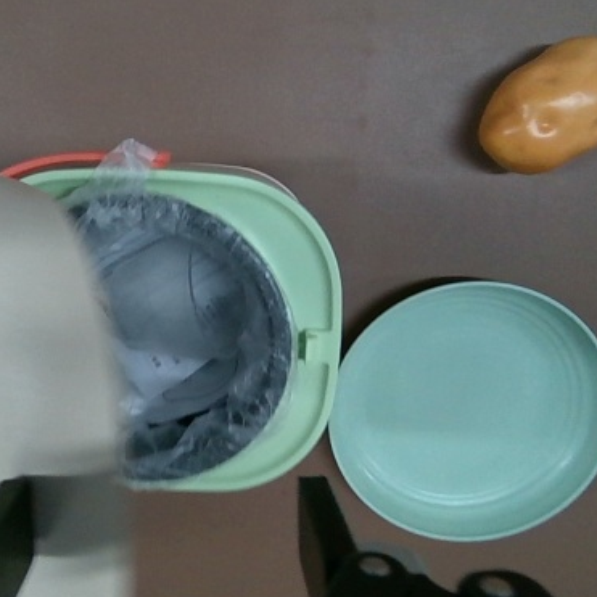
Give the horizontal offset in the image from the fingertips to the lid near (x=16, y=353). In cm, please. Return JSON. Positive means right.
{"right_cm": -3.7}
